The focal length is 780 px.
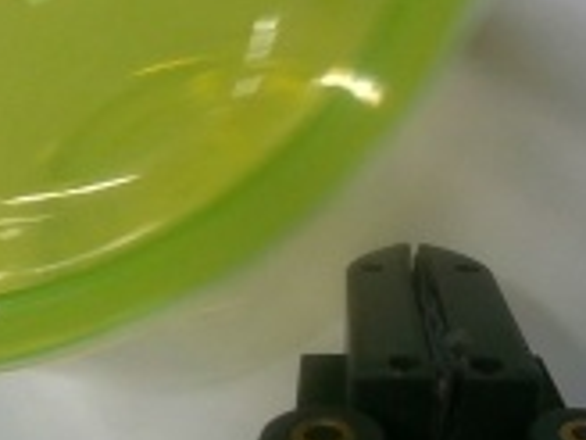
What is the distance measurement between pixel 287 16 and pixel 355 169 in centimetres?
4.5

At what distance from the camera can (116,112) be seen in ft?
0.545

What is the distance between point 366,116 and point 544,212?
37 millimetres

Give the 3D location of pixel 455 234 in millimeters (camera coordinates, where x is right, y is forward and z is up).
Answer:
(29, 137, -3)

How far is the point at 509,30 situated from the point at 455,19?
0.036ft

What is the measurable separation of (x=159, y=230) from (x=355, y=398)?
2.91 inches

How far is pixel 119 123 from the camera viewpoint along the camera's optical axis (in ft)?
0.541

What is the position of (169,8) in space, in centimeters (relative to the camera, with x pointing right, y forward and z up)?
(-2.7, 17.5, 4.6)

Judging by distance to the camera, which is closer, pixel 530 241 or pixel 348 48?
pixel 530 241

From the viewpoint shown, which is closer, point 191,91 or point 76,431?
point 76,431

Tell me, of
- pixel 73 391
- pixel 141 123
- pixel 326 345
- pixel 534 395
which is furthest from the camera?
pixel 141 123

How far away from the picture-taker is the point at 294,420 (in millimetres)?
74

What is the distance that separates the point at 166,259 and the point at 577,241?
71mm

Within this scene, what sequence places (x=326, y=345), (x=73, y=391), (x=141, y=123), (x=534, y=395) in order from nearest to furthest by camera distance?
(x=534, y=395), (x=326, y=345), (x=73, y=391), (x=141, y=123)

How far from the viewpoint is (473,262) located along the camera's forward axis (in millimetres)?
97

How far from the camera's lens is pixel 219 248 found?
0.136 m

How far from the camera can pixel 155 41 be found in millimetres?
172

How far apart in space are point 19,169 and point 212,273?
0.057m

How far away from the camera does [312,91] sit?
0.153 meters

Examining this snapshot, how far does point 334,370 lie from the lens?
86mm

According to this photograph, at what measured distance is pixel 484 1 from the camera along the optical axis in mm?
159

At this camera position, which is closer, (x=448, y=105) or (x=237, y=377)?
(x=237, y=377)

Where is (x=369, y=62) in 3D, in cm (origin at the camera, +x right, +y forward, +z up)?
(1.5, 15.4, 3.0)
